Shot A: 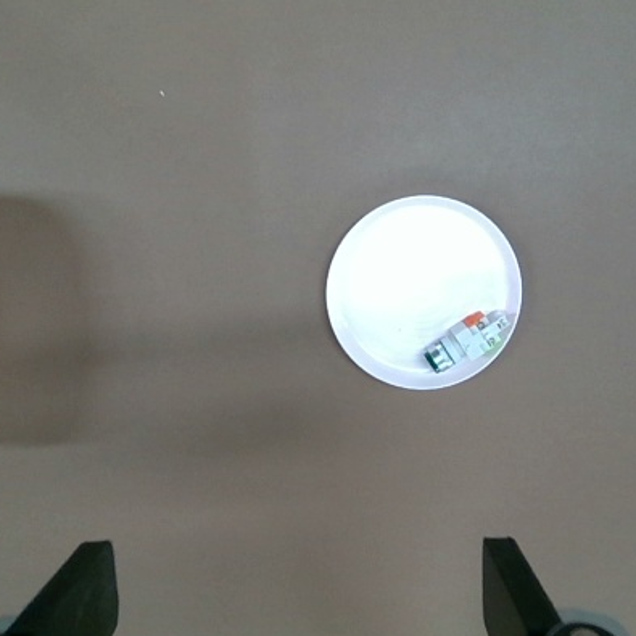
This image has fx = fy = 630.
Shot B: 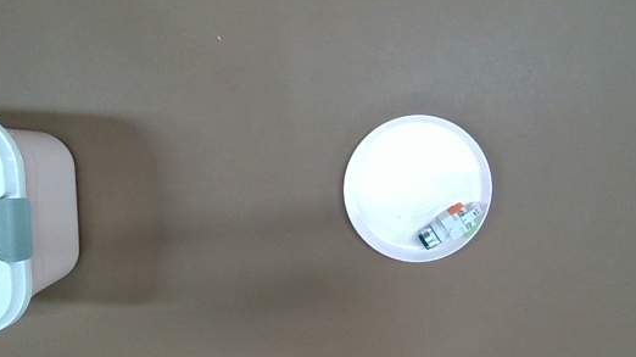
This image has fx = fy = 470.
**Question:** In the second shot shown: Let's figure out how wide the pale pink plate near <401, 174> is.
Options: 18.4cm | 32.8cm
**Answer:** 18.4cm

